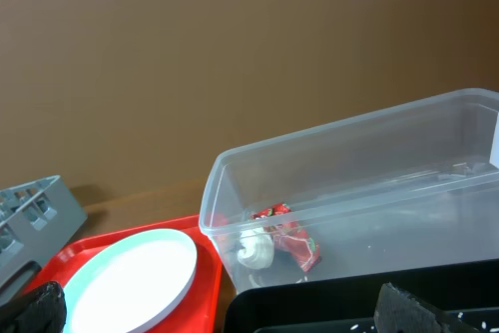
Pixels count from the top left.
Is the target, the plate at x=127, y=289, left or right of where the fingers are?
Left, judging by the image.
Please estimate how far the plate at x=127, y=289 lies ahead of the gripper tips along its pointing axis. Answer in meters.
Estimated 0.240 meters.
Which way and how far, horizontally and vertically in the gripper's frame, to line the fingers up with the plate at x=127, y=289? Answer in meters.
Move 0.119 meters to the left and 0.225 meters down.
